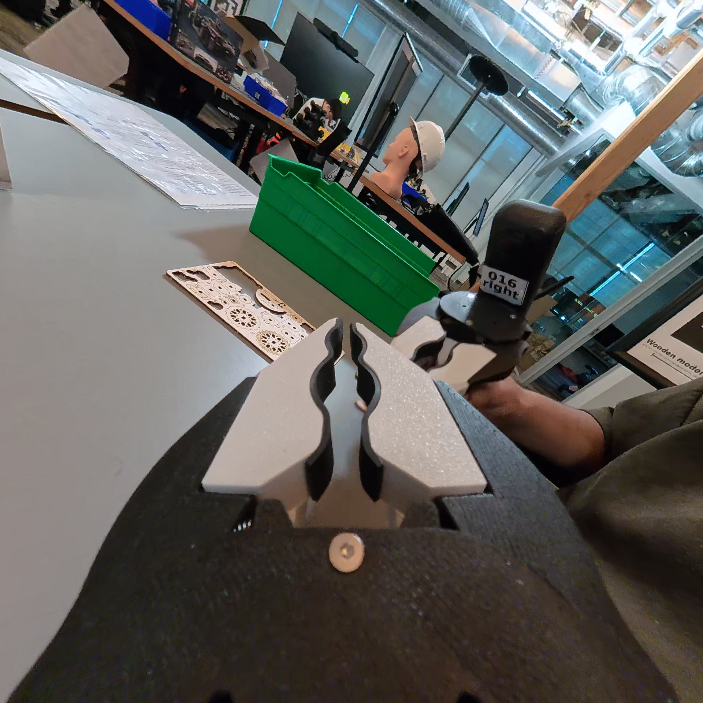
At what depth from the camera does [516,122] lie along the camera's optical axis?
492.0cm

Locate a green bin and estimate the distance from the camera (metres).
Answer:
(342,243), 0.400 metres

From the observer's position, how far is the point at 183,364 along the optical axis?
20.5cm

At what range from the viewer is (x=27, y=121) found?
303 mm

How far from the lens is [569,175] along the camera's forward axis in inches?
179.28

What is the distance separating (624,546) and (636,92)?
13.769 ft

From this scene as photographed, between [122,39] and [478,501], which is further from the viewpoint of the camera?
[122,39]

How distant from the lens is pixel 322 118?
3.111 m

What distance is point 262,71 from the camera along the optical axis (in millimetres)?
2818

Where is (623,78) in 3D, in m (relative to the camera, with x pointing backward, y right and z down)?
(-2.718, 2.508, -2.519)

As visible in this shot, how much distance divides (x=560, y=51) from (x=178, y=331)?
16.437 ft

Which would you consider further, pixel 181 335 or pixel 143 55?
pixel 143 55

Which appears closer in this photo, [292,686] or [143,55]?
[292,686]

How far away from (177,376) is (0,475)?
0.088 meters

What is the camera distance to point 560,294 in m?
4.967

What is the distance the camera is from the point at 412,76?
1.083 m

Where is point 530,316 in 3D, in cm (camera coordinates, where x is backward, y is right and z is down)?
(-382.2, 231.8, -45.8)

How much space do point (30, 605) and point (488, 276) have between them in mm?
312
